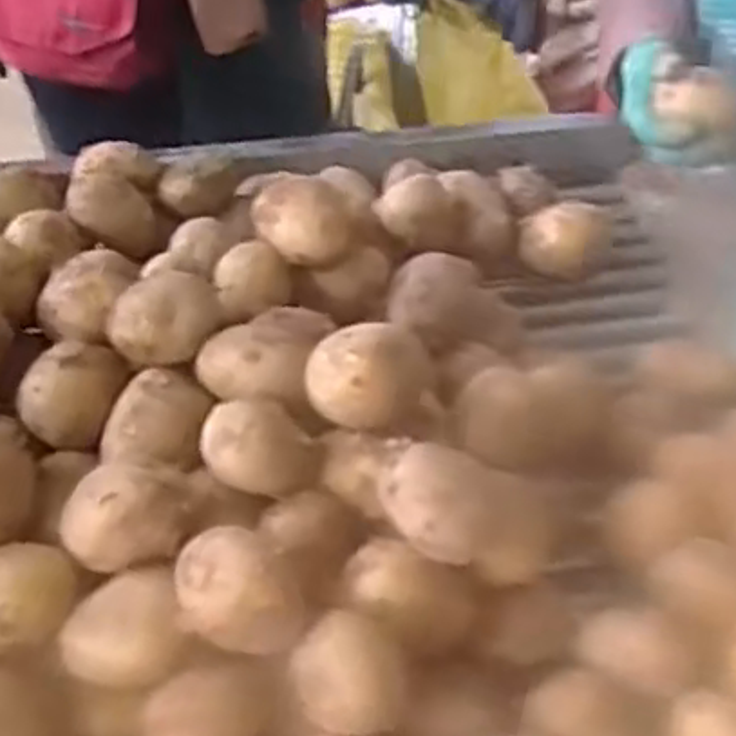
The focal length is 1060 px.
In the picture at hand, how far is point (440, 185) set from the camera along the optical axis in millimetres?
869

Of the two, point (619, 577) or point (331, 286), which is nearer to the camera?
point (619, 577)

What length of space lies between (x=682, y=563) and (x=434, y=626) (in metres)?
0.156

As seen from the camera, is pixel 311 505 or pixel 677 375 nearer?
pixel 311 505

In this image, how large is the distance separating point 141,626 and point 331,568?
10.2 cm

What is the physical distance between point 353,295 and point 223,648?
29.0 cm

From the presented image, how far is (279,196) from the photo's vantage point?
72.0cm

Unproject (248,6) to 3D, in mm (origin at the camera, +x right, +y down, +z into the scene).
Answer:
(-112, -338, 1014)

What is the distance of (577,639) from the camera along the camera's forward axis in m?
0.578

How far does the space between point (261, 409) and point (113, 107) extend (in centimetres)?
57.3

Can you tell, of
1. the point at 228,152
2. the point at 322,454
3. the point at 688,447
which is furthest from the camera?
the point at 228,152

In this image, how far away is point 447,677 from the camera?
547 millimetres

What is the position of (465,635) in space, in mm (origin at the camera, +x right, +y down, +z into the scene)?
(52, 142, 555)

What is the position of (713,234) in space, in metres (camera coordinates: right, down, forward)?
(0.310, -0.120, 0.954)

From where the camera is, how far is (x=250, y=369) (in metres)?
0.609

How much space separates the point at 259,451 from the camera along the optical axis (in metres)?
0.558

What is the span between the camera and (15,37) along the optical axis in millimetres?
970

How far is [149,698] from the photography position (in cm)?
53.2

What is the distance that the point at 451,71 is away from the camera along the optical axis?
1.163 meters

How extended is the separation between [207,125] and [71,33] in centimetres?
16.1

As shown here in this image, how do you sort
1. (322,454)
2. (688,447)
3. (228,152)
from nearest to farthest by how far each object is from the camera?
(322,454) → (688,447) → (228,152)

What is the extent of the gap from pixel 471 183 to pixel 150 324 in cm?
36.8

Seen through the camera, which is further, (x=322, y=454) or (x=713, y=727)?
(x=322, y=454)
